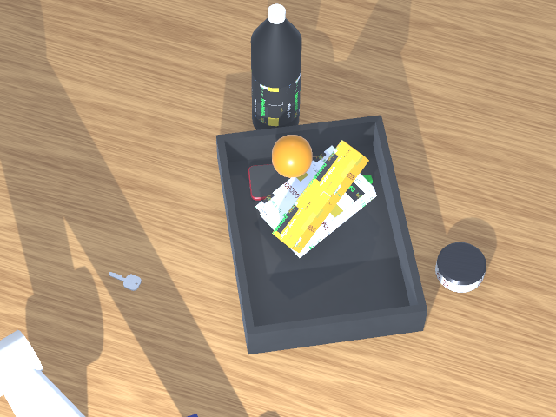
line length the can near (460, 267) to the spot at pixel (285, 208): 0.32 m
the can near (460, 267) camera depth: 2.33 m
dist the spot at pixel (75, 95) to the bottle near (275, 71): 0.44 m
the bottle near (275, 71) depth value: 2.34 m
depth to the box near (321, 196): 2.29 m
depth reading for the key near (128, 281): 2.35 m
